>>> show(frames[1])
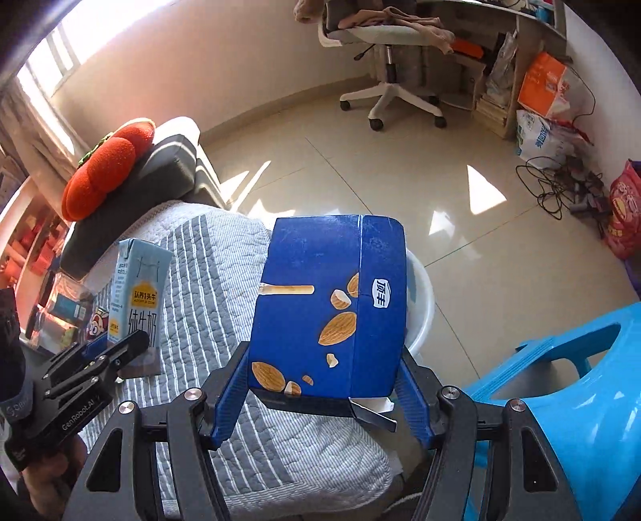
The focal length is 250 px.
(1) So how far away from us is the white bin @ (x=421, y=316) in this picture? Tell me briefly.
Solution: 9.9 inches, roughly.
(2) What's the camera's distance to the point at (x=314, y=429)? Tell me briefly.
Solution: 9.7 inches from the camera.
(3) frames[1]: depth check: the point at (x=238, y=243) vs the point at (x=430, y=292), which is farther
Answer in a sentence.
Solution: The point at (x=238, y=243) is further away.
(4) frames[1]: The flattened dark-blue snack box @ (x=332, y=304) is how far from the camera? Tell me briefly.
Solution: About 4.0 inches.
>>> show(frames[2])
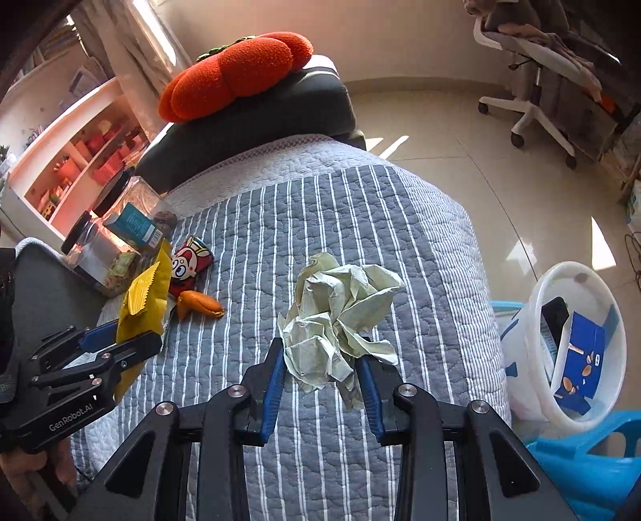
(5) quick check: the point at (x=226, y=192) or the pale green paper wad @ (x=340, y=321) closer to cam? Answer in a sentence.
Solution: It looks like the pale green paper wad @ (x=340, y=321) is nearer.
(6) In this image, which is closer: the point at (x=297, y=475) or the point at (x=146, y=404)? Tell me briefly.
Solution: The point at (x=297, y=475).
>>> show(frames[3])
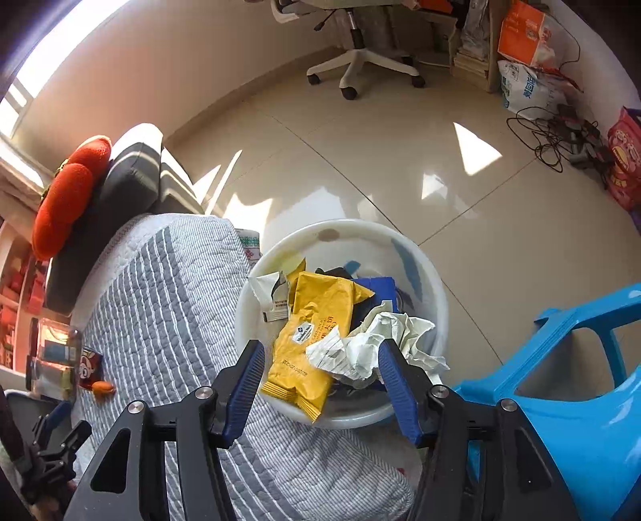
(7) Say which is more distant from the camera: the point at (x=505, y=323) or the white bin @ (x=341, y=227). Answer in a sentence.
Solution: The point at (x=505, y=323) lies farther out.
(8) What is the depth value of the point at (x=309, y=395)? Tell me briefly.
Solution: 6.7 inches.
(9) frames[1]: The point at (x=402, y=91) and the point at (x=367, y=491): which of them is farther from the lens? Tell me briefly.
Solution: the point at (x=402, y=91)
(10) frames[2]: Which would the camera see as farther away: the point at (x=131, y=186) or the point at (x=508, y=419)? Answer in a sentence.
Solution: It's the point at (x=131, y=186).
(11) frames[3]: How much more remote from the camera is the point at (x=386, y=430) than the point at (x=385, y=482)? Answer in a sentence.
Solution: My estimate is 7.8 inches.
